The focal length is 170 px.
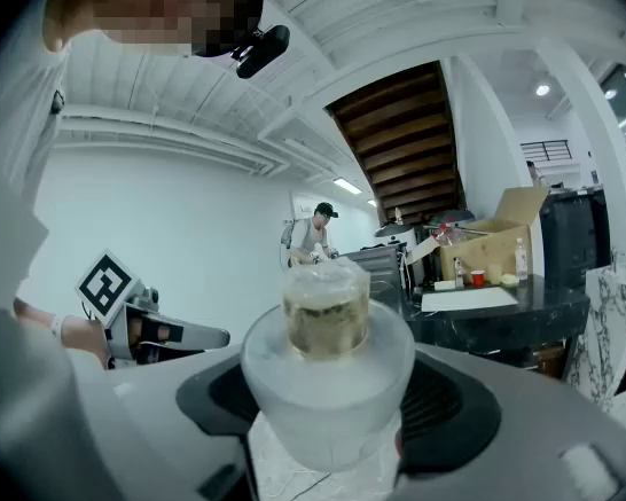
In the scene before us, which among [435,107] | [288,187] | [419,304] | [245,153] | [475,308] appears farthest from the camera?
[288,187]

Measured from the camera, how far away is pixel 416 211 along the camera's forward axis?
269.6 centimetres

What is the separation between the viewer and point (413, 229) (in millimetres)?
1951

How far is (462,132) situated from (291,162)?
248.0 cm

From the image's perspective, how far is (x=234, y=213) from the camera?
2212 mm

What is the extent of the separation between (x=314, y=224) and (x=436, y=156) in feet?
6.303

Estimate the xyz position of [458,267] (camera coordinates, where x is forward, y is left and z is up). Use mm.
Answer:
(792, -824, -96)

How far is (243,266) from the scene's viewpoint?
2.203m

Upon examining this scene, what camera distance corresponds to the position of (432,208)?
252.4cm

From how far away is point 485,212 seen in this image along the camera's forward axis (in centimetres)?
143.5

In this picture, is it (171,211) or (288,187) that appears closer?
(171,211)

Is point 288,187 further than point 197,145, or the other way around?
point 288,187

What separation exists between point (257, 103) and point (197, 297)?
2193 millimetres

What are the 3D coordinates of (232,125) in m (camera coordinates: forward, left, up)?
(1.805, 1.022, 1.531)

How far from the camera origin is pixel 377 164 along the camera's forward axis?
2153 mm

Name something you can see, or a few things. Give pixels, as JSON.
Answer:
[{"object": "bottle", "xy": [327, 390]}]

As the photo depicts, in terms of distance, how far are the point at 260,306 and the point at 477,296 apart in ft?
7.560

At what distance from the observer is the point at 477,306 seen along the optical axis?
0.512m
